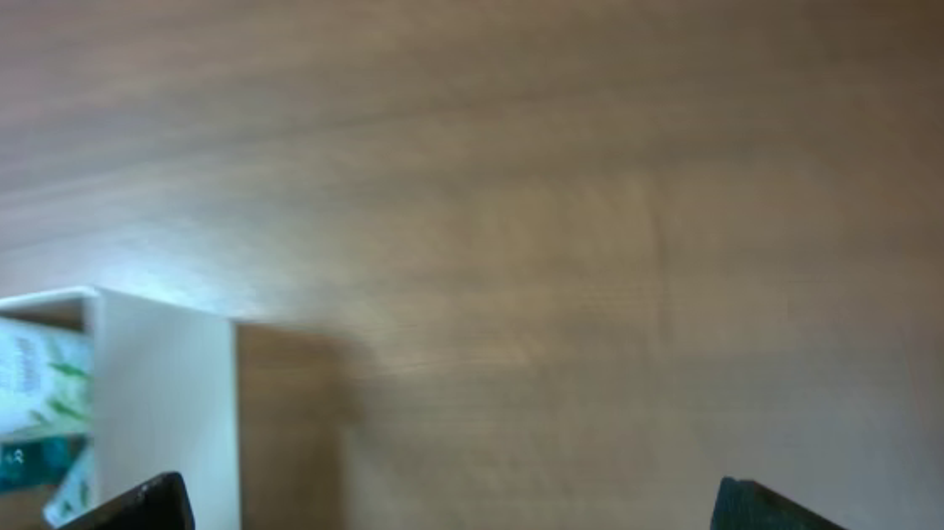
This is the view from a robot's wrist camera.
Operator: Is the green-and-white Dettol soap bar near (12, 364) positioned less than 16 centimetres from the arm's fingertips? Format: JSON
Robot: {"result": false}
